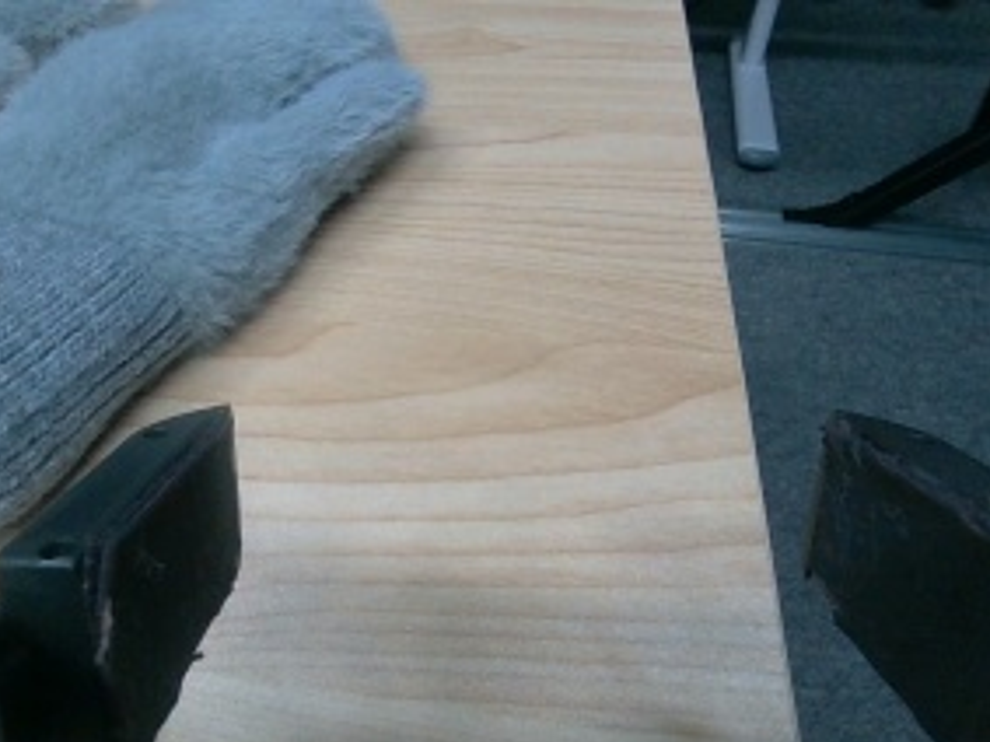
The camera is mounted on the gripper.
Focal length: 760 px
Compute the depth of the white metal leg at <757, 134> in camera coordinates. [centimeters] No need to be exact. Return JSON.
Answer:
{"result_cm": 105}
